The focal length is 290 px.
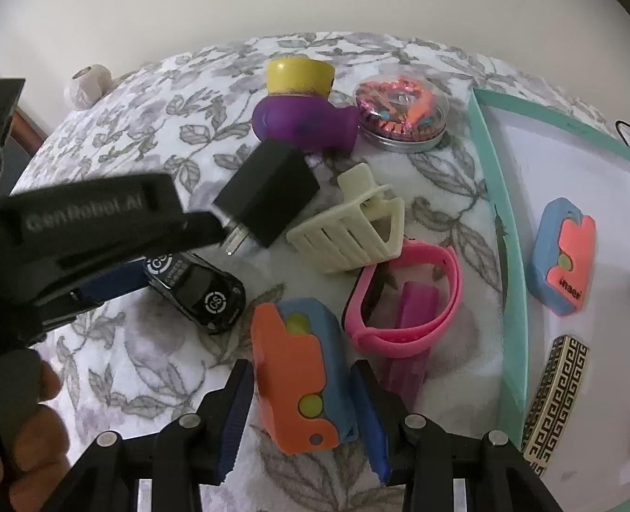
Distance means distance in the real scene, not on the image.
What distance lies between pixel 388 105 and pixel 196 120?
0.188 meters

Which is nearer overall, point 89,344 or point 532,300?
point 532,300

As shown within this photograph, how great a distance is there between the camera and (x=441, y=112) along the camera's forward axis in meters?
0.173

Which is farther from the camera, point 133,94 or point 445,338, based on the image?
point 133,94

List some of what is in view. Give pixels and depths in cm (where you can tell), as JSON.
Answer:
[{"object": "purple-and-yellow toy", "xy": [303, 111], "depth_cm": 15.8}, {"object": "car", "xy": [196, 289], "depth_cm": 14.0}, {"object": "pink band", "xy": [406, 298]}, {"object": "round tin", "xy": [401, 111], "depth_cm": 17.4}, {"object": "black charger plug", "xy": [268, 195], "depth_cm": 14.4}, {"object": "orange-and-blue toy block", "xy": [299, 374], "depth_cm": 11.3}]

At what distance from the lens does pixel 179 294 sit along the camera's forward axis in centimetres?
13.9

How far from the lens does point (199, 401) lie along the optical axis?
133 mm

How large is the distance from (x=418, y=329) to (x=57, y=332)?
281 millimetres

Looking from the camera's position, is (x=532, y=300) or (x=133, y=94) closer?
(x=532, y=300)

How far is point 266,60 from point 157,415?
14.76 inches

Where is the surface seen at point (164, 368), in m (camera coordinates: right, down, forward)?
(-0.090, 0.065, 0.144)

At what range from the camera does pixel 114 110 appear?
0.344 metres

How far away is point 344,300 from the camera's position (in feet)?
0.482

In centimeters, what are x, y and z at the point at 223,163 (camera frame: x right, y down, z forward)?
(-7.1, -7.4, 21.0)

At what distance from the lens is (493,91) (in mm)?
166

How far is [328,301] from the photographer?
148mm

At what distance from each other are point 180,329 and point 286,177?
107 millimetres

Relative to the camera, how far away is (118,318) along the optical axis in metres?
0.166
